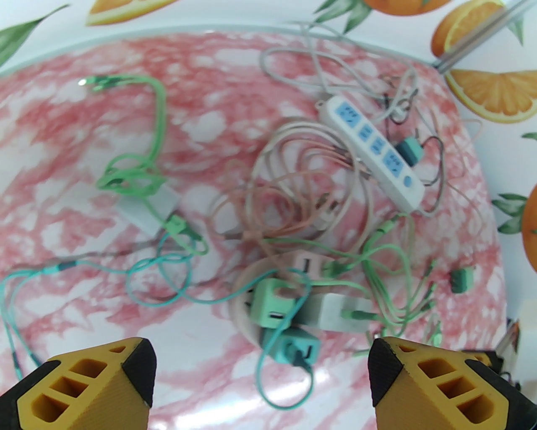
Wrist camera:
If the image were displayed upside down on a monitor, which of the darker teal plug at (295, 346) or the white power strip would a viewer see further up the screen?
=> The darker teal plug
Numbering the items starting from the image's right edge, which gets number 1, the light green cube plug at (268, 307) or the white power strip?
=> The white power strip
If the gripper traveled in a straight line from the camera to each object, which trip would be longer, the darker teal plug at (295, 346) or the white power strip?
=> The white power strip
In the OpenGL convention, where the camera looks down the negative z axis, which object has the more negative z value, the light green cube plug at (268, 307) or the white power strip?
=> The white power strip
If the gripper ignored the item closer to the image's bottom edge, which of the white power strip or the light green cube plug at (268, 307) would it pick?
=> The white power strip
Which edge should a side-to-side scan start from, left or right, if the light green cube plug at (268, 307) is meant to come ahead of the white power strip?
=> Left
